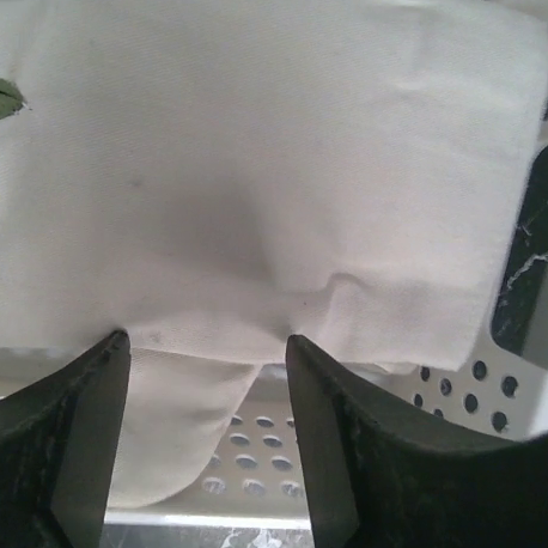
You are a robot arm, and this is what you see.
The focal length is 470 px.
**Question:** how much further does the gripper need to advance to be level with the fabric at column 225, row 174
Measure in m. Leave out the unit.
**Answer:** 0.030

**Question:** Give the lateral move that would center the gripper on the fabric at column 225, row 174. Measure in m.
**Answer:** right 0.005

